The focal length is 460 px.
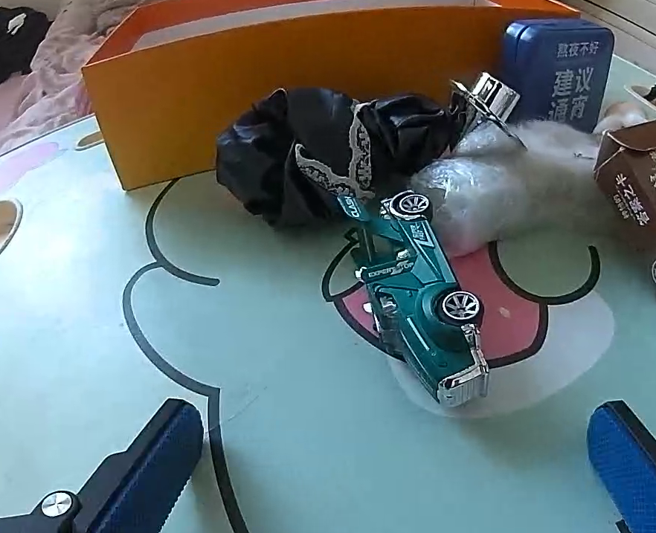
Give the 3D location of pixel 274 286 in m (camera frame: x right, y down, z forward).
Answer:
(-0.018, 0.006, 0.151)

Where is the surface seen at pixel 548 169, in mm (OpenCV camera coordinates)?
(74, -34, 142)

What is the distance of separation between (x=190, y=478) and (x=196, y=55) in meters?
0.150

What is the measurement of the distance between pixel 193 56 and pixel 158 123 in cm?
3.4

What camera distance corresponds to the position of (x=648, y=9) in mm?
731

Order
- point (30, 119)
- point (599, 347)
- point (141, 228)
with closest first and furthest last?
point (599, 347) → point (141, 228) → point (30, 119)

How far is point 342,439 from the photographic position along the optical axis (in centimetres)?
11.0

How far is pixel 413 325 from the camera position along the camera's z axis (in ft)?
0.349

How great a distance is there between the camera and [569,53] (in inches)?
6.24

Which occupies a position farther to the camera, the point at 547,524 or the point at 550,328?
the point at 550,328

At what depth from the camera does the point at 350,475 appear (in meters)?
0.103

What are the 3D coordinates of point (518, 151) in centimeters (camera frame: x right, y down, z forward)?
(6.4, -4.0, 14.5)

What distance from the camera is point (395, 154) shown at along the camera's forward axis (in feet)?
0.510

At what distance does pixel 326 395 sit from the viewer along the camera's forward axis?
11.9 centimetres

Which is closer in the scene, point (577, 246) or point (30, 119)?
point (577, 246)

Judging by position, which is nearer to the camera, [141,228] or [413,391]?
[413,391]

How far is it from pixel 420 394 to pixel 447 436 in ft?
0.046

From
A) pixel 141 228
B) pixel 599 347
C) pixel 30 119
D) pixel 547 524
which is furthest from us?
pixel 30 119

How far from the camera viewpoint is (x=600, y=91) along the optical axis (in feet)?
0.576

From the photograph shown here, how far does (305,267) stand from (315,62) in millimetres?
85

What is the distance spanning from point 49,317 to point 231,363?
0.082m

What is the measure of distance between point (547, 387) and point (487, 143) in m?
0.083

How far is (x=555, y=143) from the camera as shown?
148 mm
